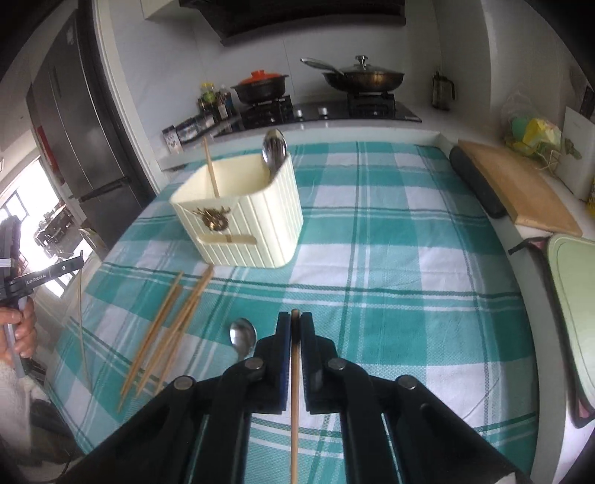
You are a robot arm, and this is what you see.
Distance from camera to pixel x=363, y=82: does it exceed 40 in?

No.

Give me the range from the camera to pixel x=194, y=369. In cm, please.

About 23.8 cm.

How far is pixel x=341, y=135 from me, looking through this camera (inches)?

About 23.0 in.

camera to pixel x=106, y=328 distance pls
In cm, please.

About 30.0 cm.

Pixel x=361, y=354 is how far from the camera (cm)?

About 22.2 cm.

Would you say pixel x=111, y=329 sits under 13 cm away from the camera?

No.

